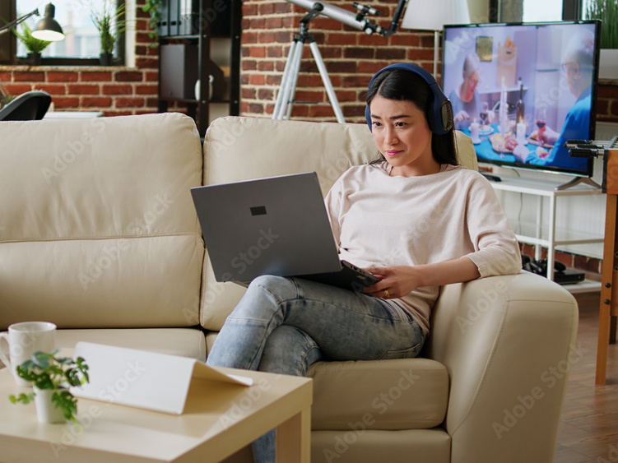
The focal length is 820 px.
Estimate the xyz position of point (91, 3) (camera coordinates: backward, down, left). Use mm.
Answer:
(-5401, -1506, 1435)

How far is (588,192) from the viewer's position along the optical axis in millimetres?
3539

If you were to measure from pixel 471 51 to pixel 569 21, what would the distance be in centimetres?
57

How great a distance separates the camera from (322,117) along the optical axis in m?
4.20

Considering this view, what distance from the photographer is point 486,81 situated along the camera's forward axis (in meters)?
3.90

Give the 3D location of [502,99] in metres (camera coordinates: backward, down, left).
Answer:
(-3.84, -0.62, -0.91)

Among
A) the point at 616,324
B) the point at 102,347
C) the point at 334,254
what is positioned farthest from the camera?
the point at 616,324

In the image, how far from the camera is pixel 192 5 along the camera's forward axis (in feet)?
15.3

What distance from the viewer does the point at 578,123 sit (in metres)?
3.47

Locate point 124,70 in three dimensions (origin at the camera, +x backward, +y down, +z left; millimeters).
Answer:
(-5390, -1063, 1215)

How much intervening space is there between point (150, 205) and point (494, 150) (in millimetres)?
2270

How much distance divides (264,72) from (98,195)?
2340 mm

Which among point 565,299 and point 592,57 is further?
point 592,57

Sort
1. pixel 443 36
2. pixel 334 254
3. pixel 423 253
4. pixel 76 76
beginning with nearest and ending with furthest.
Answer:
pixel 334 254 < pixel 423 253 < pixel 443 36 < pixel 76 76

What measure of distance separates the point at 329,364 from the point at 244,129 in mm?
760

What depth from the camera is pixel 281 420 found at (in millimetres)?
1268

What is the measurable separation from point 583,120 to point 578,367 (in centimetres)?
112

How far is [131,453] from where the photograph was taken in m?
1.06

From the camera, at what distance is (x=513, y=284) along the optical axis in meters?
1.63

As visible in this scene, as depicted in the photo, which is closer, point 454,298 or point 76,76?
point 454,298

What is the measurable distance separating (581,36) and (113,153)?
7.31 ft

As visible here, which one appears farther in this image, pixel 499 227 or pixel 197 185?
pixel 197 185

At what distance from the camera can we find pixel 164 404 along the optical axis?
121cm
